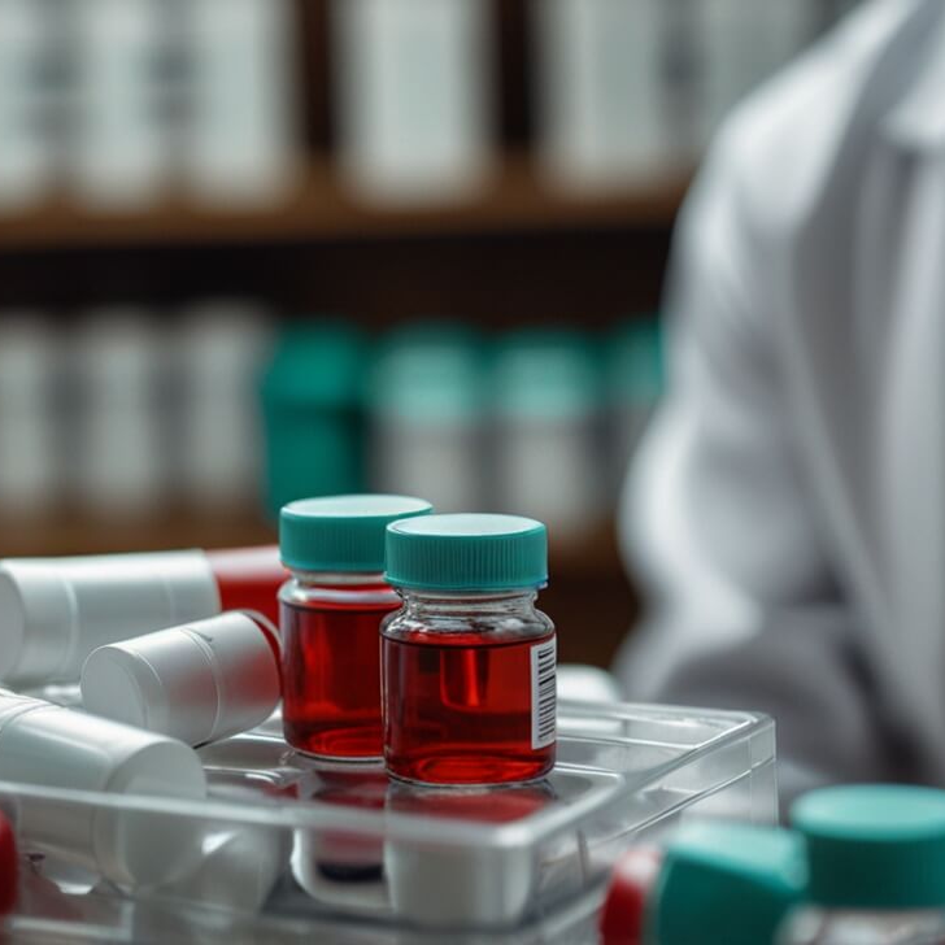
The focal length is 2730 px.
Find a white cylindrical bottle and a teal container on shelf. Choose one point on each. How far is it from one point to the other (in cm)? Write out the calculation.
White cylindrical bottle: at (82, 770), depth ≈ 44.3 cm
Teal container on shelf: at (314, 413), depth ≈ 138.5 cm
Offset in the image plane ≈ 8.6 cm
Depth offset = 138.5 - 44.3 = 94.2 cm
Straight-line distance = √(offset in the image plane² + depth offset²) = √(8.6² + 94.2²) = 94.6 cm
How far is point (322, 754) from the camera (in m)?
0.483
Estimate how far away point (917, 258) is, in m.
0.926
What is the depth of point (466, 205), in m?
1.333
